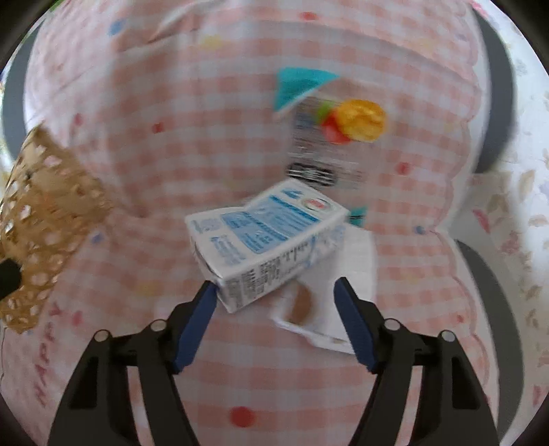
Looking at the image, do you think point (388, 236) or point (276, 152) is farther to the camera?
point (388, 236)

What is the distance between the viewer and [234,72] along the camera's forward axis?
0.397ft

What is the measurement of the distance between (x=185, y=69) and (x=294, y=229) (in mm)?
146

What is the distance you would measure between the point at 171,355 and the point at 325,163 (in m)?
0.172

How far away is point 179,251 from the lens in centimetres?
17.8

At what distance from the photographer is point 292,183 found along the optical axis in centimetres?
17.4

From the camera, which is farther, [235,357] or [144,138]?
[144,138]

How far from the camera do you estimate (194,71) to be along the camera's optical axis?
117mm

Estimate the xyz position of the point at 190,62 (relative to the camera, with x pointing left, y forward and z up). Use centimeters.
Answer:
(6.2, 11.1, 12.6)

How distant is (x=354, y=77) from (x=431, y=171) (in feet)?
0.443

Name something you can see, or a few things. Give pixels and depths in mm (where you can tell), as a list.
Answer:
- blue-and-white carton (271, 237): 129 mm
- clear printed wrapper (326, 137)
- white paper napkin (357, 263): 167 mm

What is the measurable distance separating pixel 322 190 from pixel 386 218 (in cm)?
8.9

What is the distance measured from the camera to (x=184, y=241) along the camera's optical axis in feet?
0.624

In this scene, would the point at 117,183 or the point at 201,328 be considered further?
the point at 117,183

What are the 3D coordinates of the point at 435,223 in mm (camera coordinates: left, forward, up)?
(-209, 215, 11)

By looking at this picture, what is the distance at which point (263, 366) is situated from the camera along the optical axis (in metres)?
0.111

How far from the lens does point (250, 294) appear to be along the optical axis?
126 mm

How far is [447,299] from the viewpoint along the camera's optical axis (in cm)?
15.2
